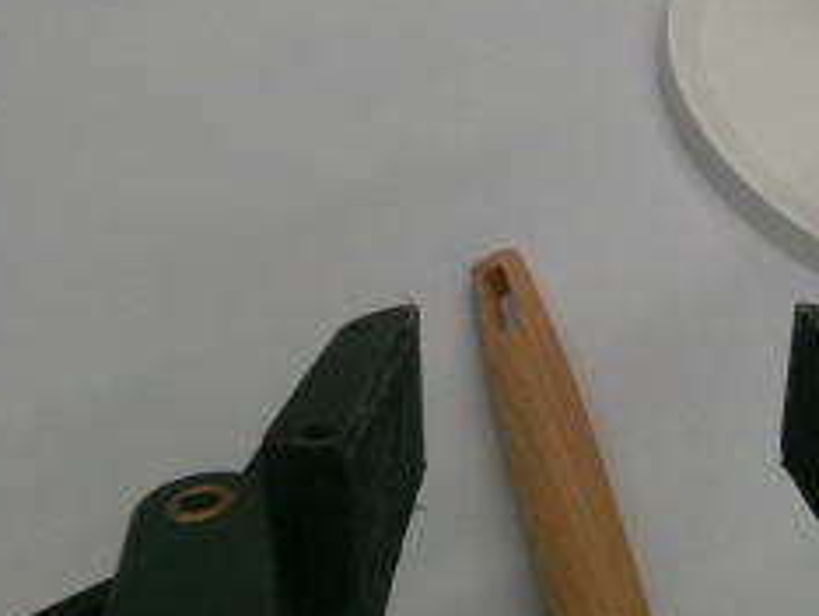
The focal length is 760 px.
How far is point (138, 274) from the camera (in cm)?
21.6
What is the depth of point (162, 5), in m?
0.278
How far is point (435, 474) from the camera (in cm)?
19.2
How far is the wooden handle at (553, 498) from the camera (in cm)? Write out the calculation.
Physical span ~ 2.2 cm
Endpoints: (517, 509), (608, 483)
Span in pixels = sqrt((608 - 517)**2 + (509 - 483)**2) = 95 px
Depth = focal length * physical span / span in pixels = 760 * 2.2 / 95 = 17.6 cm
